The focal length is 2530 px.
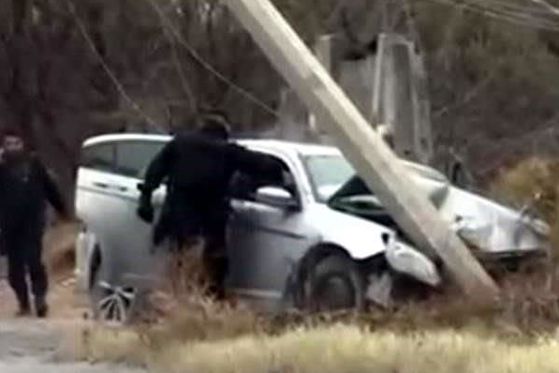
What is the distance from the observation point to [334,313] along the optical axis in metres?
17.9

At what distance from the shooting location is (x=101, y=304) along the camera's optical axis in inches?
813

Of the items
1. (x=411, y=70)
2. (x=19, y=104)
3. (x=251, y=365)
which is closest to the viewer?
(x=251, y=365)

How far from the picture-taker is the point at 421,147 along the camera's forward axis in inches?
1088

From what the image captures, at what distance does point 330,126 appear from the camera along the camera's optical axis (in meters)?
19.4

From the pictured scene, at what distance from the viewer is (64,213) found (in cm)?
2618

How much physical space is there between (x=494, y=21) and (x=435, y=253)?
1366cm

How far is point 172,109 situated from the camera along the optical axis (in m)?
35.8

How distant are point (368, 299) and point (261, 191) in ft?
5.17

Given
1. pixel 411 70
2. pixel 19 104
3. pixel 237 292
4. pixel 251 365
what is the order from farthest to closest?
pixel 19 104 → pixel 411 70 → pixel 237 292 → pixel 251 365

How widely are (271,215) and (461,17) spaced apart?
563 inches

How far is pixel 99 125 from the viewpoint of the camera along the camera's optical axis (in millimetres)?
36374

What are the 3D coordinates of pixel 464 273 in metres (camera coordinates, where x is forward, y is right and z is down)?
(18.63, 1.36, 0.64)

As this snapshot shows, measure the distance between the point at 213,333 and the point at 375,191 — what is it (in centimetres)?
257

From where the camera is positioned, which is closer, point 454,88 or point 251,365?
point 251,365

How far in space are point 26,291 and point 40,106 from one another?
44.4 feet

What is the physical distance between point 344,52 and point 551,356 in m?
17.1

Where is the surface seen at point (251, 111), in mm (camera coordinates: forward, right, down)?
(35556, -395, -1060)

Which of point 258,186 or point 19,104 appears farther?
point 19,104

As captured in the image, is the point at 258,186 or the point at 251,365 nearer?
the point at 251,365

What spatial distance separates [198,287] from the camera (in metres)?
18.4

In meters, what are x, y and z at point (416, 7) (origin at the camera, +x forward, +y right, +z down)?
(32.76, 1.77, -2.32)

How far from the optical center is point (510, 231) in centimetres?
1980
